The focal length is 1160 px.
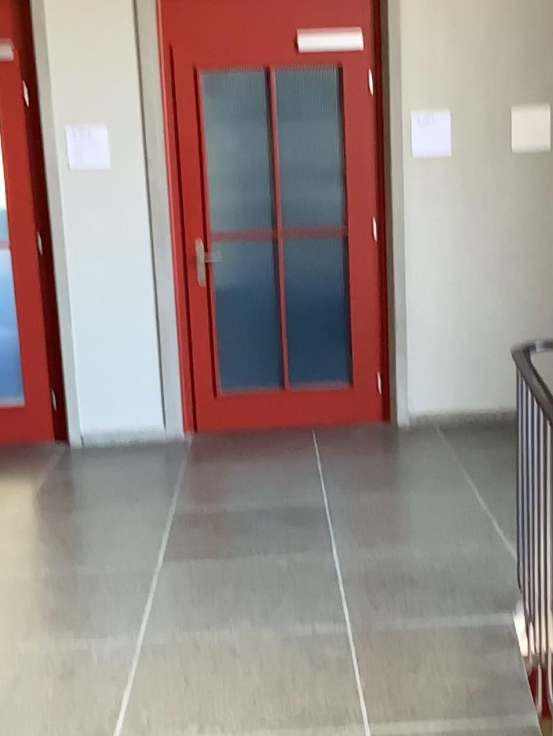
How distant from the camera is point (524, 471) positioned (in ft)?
11.9

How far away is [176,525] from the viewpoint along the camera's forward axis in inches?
195

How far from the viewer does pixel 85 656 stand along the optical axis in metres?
3.70

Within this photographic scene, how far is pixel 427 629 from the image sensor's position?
381 centimetres

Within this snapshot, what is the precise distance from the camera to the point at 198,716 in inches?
129
